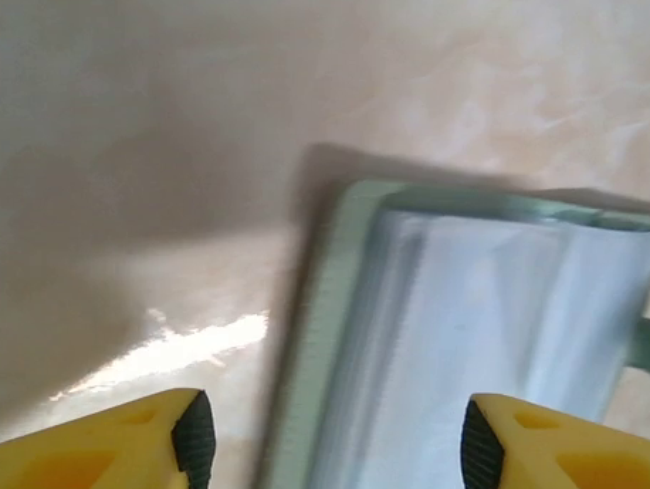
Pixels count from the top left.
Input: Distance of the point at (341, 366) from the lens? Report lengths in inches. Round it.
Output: 5 inches
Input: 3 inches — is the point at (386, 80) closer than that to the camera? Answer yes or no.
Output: No
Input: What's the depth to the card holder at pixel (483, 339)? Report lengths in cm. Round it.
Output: 14 centimetres
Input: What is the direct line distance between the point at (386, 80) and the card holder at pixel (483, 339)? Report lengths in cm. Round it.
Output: 7 centimetres
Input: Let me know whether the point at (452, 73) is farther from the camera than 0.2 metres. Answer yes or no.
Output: No
